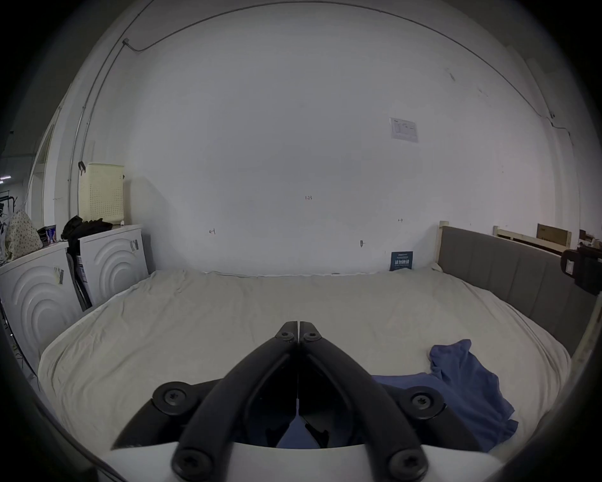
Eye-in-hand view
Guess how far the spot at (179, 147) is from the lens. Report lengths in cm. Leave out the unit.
100.7
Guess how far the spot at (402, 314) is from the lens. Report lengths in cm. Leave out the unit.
59.1
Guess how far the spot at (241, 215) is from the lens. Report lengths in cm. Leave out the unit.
109.6
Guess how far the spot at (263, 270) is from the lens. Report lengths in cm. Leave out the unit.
115.3
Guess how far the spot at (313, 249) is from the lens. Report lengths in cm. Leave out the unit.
112.4
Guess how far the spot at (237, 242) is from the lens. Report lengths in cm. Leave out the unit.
112.7
